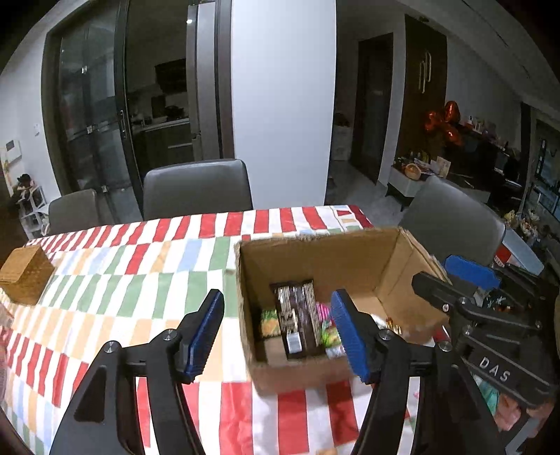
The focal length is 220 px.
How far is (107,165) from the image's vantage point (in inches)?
46.42

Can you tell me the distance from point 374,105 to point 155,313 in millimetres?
3200

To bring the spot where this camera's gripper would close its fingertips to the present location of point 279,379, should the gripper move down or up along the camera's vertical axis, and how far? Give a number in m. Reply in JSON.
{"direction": "down", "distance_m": 0.087}

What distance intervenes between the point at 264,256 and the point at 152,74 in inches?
147.38

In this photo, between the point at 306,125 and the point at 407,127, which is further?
the point at 407,127

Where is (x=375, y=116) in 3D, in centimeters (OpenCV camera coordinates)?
(133.9, -166.0, 236.6)

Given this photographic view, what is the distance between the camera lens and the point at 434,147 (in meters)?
1.89

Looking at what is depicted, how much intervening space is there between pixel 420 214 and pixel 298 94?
912 mm

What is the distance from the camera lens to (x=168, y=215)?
64.5 cm

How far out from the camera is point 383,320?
0.31 meters

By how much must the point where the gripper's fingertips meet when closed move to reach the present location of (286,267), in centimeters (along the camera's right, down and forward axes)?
(1.3, 0.3, 14.7)

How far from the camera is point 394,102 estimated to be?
6.009ft

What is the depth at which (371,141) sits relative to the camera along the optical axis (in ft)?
8.47

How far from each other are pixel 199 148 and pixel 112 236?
1110 mm

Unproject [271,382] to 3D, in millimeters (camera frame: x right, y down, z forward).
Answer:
(-6, 132, 165)

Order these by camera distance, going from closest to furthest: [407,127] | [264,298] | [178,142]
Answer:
[264,298], [407,127], [178,142]

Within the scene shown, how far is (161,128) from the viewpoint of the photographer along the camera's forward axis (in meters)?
2.62

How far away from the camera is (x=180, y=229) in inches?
20.63

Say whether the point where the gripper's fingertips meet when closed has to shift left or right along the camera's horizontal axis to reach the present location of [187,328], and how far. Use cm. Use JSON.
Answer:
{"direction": "left", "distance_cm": 3.9}

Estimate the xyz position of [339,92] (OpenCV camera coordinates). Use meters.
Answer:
(1.055, -2.467, 2.924)

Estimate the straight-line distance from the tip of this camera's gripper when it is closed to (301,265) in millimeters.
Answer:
152

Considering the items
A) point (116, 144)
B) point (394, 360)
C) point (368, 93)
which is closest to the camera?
point (394, 360)

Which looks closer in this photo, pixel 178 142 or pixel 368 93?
pixel 368 93

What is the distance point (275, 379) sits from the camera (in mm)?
157

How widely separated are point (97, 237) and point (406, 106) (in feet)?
8.82

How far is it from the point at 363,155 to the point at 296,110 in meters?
2.23

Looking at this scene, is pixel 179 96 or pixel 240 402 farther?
pixel 179 96
